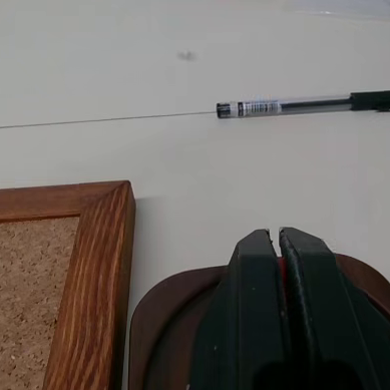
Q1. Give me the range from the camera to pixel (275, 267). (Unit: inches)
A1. 2.9 inches

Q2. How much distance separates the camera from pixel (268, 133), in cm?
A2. 22.3 centimetres

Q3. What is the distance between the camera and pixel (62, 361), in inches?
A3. 4.6 inches

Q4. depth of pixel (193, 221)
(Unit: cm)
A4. 17.3 centimetres

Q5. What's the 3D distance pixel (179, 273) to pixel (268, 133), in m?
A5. 0.115 metres

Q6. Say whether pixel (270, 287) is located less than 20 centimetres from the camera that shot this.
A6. Yes

